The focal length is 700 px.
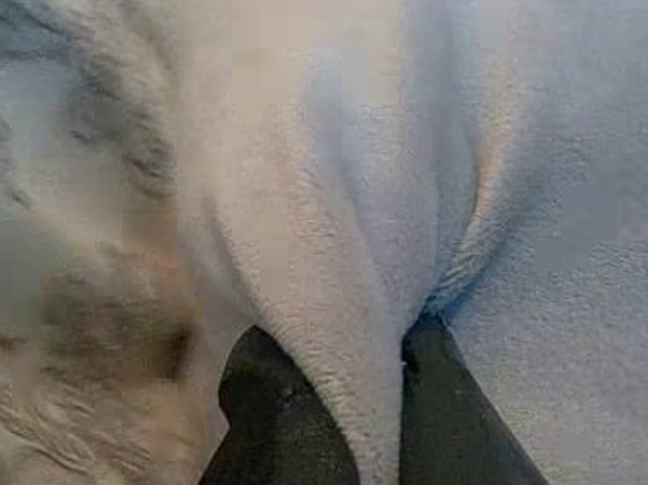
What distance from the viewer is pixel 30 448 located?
128mm

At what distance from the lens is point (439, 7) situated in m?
0.106

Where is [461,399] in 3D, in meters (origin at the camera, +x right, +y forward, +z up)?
(0.014, 0.072, -0.016)

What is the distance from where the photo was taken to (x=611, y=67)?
0.109 meters

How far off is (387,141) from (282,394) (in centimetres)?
3.7

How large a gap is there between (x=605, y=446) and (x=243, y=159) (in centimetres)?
5.9

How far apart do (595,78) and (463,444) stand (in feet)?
0.214

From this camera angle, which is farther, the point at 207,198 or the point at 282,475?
the point at 207,198

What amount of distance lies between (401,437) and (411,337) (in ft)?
0.045

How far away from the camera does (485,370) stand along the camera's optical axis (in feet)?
0.318

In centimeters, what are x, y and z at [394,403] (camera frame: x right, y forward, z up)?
(0.7, 7.2, -1.7)

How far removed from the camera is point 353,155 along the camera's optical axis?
8.7 cm

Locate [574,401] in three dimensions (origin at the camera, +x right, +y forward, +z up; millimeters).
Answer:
(33, 93, -21)

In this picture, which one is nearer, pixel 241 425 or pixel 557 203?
pixel 241 425

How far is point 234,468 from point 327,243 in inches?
1.04

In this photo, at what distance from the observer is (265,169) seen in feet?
0.278

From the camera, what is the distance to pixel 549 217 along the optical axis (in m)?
0.102

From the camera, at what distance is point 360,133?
0.089 meters

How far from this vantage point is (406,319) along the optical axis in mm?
83

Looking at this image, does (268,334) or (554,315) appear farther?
(554,315)
